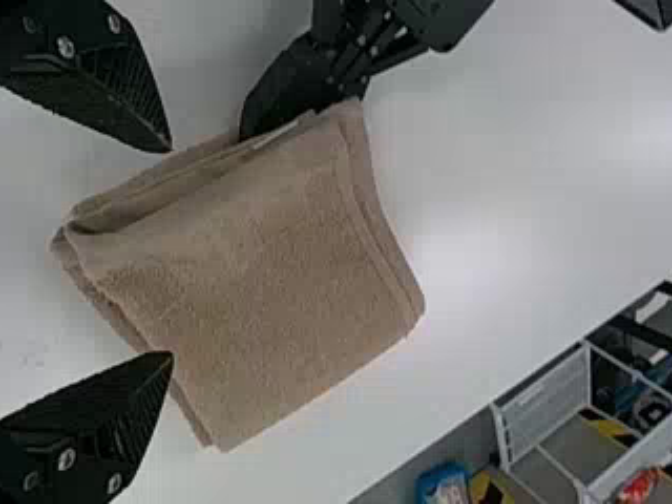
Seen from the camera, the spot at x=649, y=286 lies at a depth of twenty-three inches.
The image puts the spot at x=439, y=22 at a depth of nine inches.
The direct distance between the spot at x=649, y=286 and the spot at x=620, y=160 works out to eight inches.
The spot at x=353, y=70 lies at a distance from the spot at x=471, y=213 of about eight inches.
